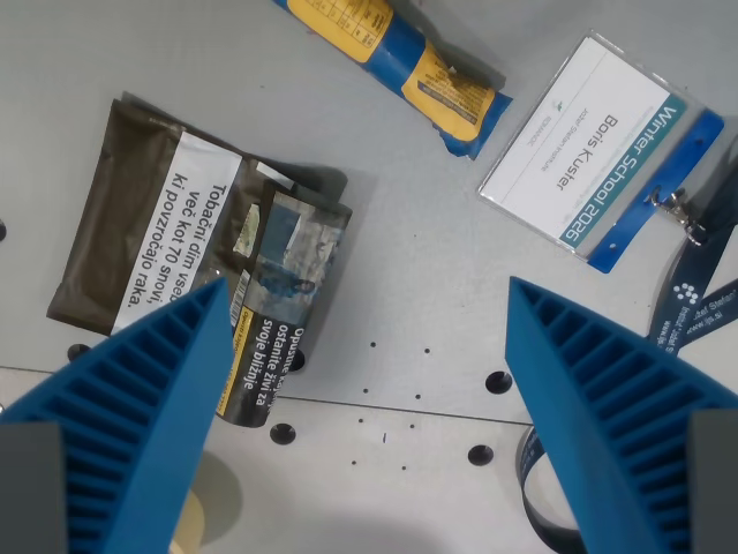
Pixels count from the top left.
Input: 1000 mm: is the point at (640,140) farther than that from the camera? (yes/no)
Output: No
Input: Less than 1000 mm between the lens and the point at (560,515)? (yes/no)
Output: Yes
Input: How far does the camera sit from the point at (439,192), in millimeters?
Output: 417
